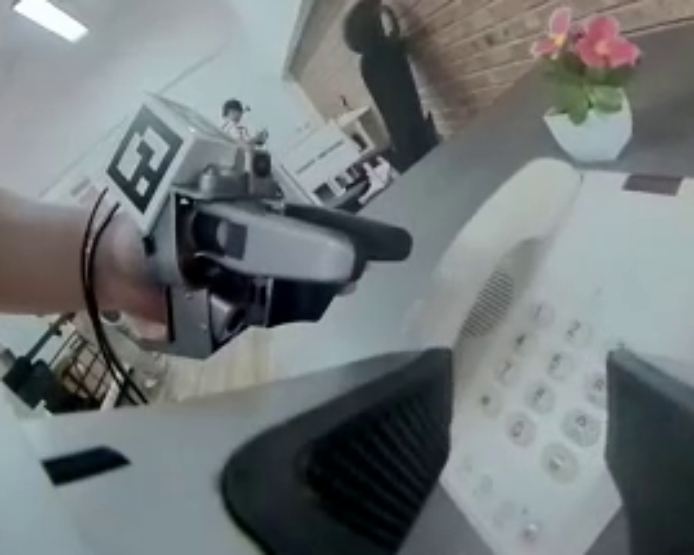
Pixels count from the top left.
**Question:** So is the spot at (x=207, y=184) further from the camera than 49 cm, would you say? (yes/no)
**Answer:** no

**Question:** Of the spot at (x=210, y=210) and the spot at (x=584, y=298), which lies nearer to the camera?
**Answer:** It's the spot at (x=584, y=298).

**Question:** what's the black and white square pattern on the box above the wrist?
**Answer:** It looks like a fiducial marker, the kind used for tracking.

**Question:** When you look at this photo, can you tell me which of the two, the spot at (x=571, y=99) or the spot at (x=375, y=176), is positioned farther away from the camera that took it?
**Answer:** My answer is the spot at (x=375, y=176).

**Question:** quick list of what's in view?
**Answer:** A white desk phone, a potted plant with pink flowers, a hand-worn gripper with a square marker, two dark gripper jaws, a grey table and a brick-patterned wall.

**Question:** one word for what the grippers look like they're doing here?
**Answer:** Reaching

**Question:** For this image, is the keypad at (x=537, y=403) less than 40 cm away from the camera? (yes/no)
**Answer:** yes

